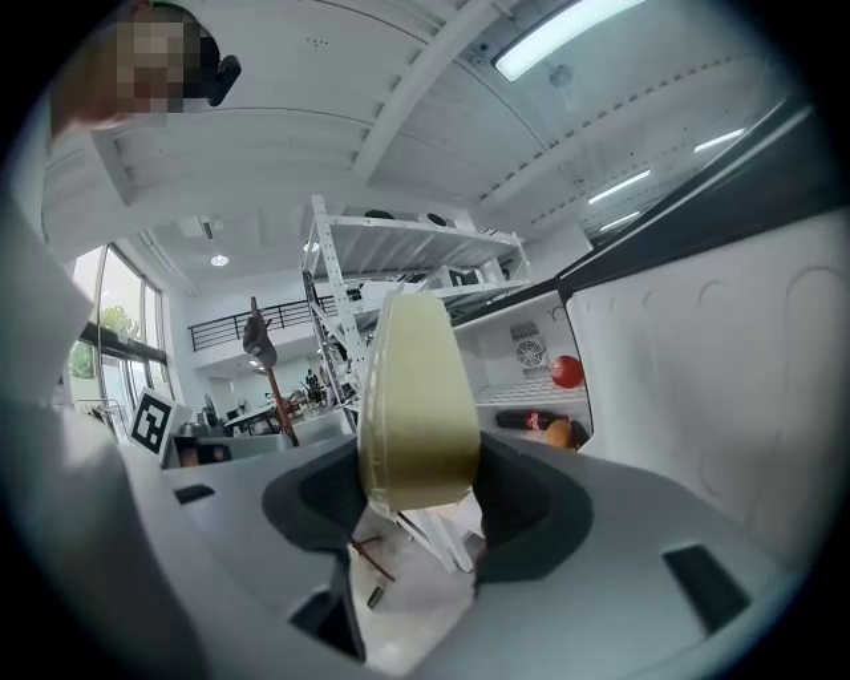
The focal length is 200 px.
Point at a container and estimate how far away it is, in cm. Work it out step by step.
Position in the image: (417, 397)
Opposite edges: (360, 401), (473, 401)
Size in the image = 473 − 360 = 113 px
Actual size ≈ 4.9 cm
Depth = focal length × actual size / size in the image = 200 × 4.9 / 113 = 8.7 cm
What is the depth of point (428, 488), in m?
0.070
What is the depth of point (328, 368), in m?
1.143
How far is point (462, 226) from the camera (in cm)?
225.5
